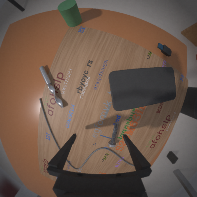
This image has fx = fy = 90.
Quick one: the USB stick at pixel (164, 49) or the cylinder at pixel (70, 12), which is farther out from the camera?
the USB stick
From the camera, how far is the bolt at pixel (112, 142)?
6in
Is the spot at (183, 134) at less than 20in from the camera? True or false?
false
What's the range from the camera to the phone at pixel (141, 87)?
6in
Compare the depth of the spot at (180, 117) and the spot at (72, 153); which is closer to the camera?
the spot at (72, 153)
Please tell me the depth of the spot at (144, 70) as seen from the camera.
5in
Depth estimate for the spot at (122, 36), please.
5in
